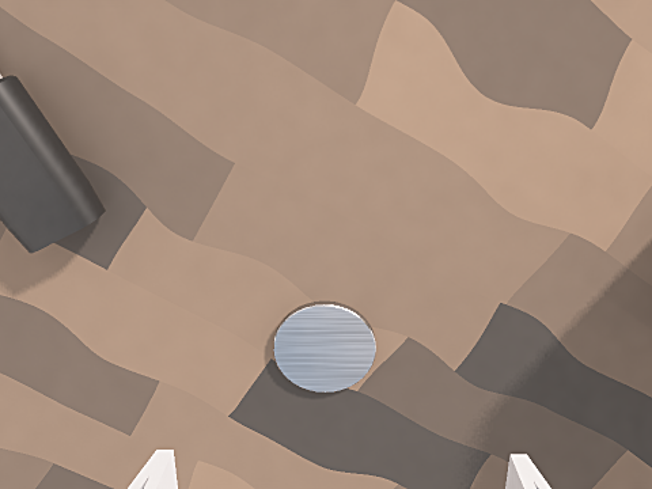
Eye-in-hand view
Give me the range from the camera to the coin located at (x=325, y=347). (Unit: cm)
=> 13.0
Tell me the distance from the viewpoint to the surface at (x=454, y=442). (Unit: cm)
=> 14.2
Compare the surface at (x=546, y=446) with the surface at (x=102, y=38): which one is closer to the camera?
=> surface at (x=102, y=38)
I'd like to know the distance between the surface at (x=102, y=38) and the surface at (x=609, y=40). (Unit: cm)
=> 8.8
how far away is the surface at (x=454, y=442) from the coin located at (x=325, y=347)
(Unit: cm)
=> 4.0
